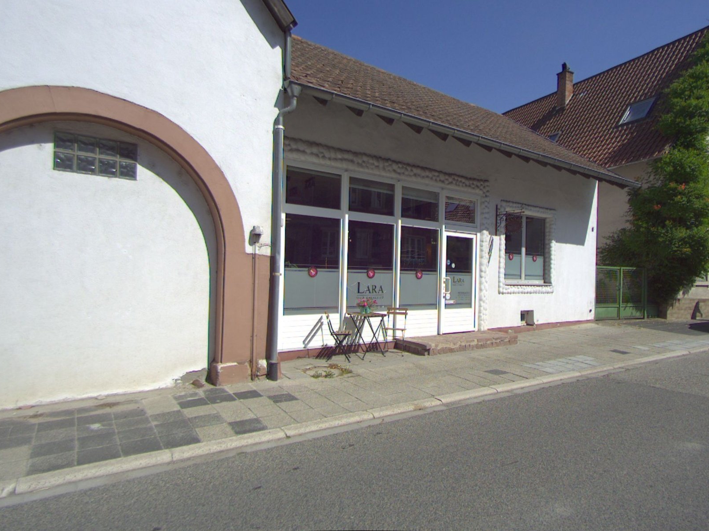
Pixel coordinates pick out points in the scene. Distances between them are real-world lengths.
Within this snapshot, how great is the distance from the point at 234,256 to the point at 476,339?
516 centimetres

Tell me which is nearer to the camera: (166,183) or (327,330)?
(166,183)

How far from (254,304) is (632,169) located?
1550 cm

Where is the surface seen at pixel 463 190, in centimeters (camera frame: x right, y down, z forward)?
(241, -158, 958)

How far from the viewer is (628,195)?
51.3 ft

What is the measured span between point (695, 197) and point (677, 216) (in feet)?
2.45

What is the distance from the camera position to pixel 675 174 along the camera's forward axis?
14.0 meters

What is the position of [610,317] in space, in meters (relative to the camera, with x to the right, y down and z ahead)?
(7.78, 1.51, 13.13)

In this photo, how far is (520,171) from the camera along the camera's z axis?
35.6ft

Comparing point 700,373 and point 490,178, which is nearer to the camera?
point 700,373

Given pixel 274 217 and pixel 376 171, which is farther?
pixel 376 171

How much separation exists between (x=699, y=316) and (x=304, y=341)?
14489 mm

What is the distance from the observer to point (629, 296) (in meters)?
14.4

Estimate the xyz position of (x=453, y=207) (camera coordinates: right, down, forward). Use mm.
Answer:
(3753, -2109, 16466)

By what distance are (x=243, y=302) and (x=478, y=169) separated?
6568 mm

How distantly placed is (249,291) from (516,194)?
7.65m

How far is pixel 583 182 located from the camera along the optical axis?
1266 cm

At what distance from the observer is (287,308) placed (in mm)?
7227

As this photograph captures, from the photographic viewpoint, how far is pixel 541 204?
37.1ft

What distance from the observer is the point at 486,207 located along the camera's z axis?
10102 millimetres

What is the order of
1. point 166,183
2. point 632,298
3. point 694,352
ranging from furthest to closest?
point 632,298, point 694,352, point 166,183

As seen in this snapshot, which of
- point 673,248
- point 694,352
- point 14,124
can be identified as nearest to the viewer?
point 14,124

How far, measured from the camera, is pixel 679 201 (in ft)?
44.8
